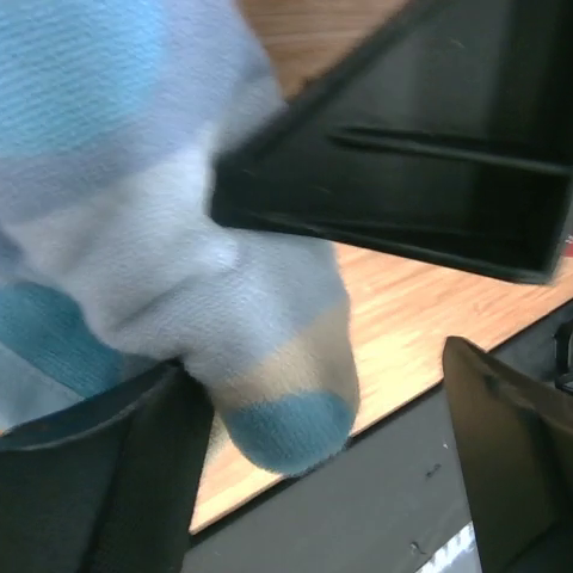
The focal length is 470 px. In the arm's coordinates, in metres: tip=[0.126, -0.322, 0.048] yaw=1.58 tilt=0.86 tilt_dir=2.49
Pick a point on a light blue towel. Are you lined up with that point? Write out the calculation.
Light blue towel: pixel (103, 104)
Spot straight below the gripper: (278, 318)
Error right in the image ≈ -0.065 m
Error up in the image ≈ 0.064 m
Image right, in the arm's axes = (cos(yaw), sin(yaw)) = (cos(1.58), sin(1.58)) = (-0.009, 1.000)
Image up, in the arm's axes = (-sin(yaw), cos(yaw)) = (-1.000, -0.009)
Move = error right × image right + error up × image up = -0.065 × (-0.009, 1.000) + 0.064 × (-1.000, -0.009) = (-0.063, -0.066) m
Goal = tip + move = (0.126, -0.322) + (-0.063, -0.066) = (0.063, -0.388) m
Distance to move = √((-0.063)² + (-0.066)²) = 0.091 m
Lined up (within 0.02 m)? 0.091 ≥ 0.02, so no
